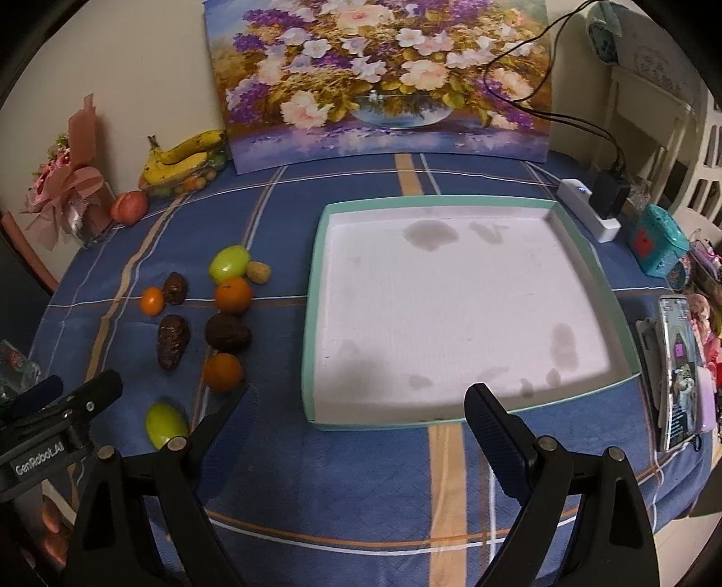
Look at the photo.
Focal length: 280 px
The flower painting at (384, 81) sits 0.323 m from the camera.
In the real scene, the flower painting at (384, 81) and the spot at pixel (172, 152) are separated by 0.426 m, point to point.
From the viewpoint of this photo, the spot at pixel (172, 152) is 0.399 m away.
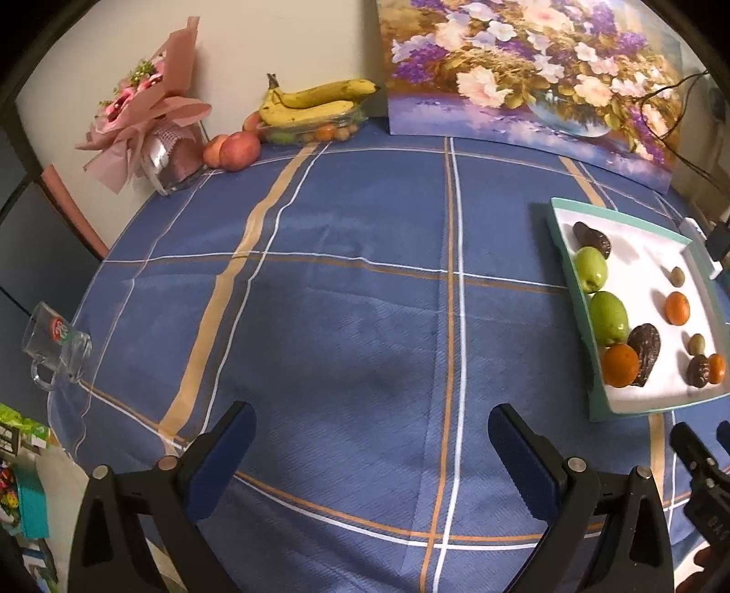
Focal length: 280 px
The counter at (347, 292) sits 0.239 m from the camera.
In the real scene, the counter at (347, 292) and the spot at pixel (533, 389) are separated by 0.171 m, point to point.
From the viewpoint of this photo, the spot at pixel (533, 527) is 0.127 m away.
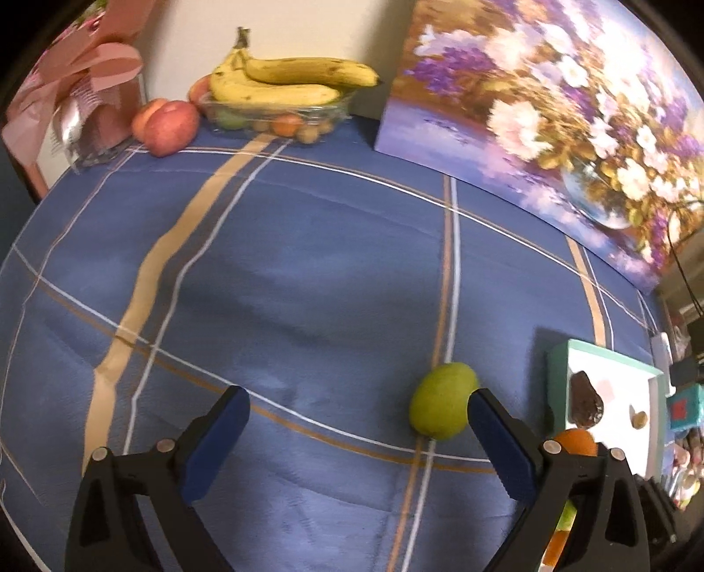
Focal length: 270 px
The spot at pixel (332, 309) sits 0.182 m from the camera.
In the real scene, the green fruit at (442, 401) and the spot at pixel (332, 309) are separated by 0.092 m, point to point.
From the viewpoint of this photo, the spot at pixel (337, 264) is 0.197 m away.
